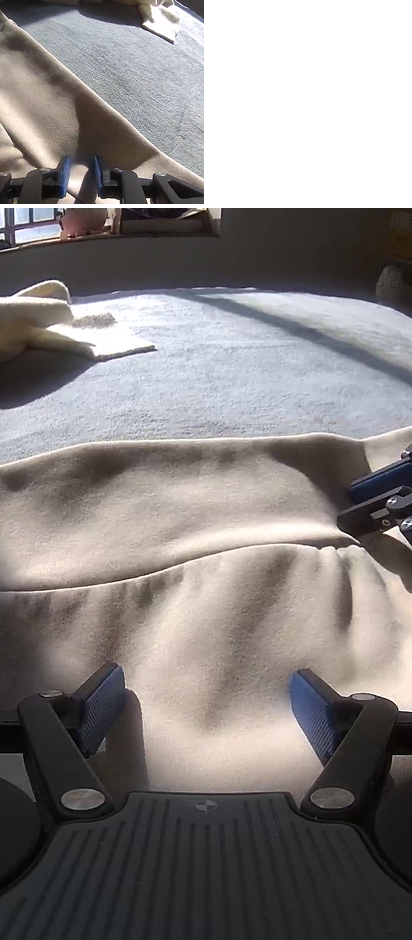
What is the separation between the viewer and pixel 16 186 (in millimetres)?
79

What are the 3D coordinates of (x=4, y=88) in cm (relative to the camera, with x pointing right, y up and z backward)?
(-8.9, 1.4, -16.4)

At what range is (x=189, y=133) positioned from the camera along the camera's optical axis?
244 mm

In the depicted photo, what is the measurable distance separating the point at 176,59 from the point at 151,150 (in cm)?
26.5

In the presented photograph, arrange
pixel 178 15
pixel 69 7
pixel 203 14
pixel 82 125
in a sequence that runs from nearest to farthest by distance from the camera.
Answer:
pixel 82 125, pixel 69 7, pixel 178 15, pixel 203 14

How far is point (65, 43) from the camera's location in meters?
0.294

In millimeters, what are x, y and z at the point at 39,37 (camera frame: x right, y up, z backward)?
(-96, 103, -287)

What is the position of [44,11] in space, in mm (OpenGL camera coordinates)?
(-110, 182, -352)

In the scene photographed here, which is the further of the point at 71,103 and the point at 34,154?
the point at 71,103

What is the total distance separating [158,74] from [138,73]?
0.131 feet

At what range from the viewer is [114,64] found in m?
0.289

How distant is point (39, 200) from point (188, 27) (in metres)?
0.632

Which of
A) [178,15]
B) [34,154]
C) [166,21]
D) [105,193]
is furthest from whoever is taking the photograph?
[178,15]

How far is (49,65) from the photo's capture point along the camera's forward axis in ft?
0.582

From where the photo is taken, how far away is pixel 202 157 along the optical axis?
0.225 metres

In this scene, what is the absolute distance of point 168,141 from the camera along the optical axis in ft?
0.742

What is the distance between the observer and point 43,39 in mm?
286

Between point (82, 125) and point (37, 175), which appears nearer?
point (37, 175)

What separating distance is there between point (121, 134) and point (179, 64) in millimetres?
264

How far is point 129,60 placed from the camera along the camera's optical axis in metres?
0.308

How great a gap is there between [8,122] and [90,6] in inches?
14.84

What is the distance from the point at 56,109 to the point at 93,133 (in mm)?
36

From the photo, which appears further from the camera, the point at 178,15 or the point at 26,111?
the point at 178,15
